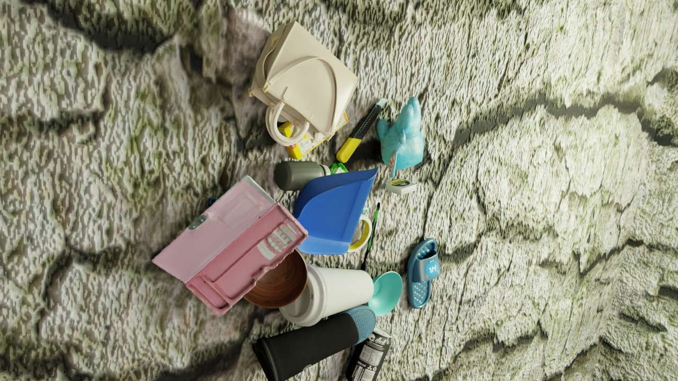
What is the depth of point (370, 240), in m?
1.19
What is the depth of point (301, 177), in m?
0.96
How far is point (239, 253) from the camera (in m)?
0.86
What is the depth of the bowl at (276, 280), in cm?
97.6
